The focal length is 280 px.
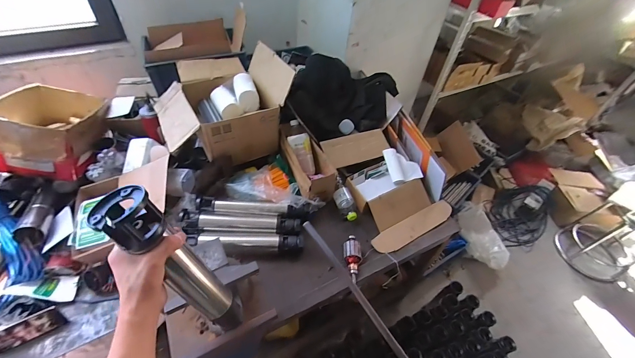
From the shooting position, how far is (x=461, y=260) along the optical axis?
1718mm

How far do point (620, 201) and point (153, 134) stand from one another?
8.052 ft

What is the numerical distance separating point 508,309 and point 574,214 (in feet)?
3.176

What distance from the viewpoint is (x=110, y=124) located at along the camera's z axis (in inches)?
43.59

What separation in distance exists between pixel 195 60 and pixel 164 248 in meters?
0.947

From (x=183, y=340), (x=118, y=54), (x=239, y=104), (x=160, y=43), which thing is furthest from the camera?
(x=118, y=54)

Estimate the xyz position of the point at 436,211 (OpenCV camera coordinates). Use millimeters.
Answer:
(432, 116, 1007)

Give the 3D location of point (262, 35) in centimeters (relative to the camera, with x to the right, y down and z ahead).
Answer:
(-34.2, -88.7, 172.3)

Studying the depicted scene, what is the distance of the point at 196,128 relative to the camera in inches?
33.81

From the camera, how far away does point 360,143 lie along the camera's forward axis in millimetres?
1073

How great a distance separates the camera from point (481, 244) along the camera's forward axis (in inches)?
66.92

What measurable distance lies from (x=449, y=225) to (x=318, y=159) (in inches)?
21.23

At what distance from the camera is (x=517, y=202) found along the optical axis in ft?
6.929

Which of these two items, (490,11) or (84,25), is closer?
(84,25)

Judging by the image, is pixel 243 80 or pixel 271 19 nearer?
pixel 243 80

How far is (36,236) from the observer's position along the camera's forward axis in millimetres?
850

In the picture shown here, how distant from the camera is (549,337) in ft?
4.919

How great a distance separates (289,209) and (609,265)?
228.6 centimetres

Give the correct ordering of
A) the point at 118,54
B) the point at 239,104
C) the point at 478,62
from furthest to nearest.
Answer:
the point at 478,62 → the point at 118,54 → the point at 239,104

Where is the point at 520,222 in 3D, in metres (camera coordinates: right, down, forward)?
(1.455, 0.309, 1.994)

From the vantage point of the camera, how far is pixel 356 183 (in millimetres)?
1078

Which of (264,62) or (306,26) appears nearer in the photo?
(264,62)

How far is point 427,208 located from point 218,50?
3.390ft
